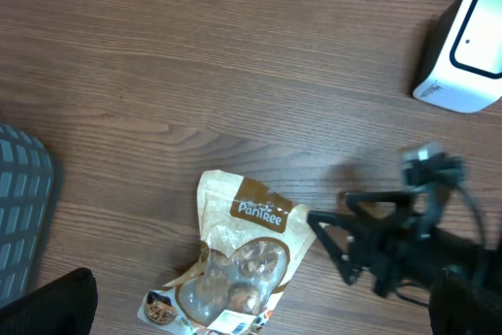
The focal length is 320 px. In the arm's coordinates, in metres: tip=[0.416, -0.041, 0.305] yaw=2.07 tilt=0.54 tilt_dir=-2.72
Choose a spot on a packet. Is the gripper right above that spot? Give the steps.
Packet: pixel (213, 306)
Spot straight below the gripper: (246, 224)
Offset right in the picture ≈ -0.035 m
Offset up in the picture ≈ -0.089 m
Picture right, in the arm's axes = (cos(yaw), sin(yaw)) = (cos(2.07), sin(2.07)) = (-0.479, 0.878)
Picture up, in the arm's axes = (-sin(yaw), cos(yaw)) = (-0.878, -0.479)
Move = offset right * picture right + offset up * picture up = -0.035 * (-0.479, 0.878) + (-0.089) * (-0.878, -0.479) = (0.095, 0.012) m
Target = tip + move = (0.416, -0.041) + (0.095, 0.012) = (0.511, -0.029) m
Distance to move = sqrt(0.095^2 + 0.012^2) = 0.096 m
Lined up (within 0.02 m)? 0.096 >= 0.02, so no
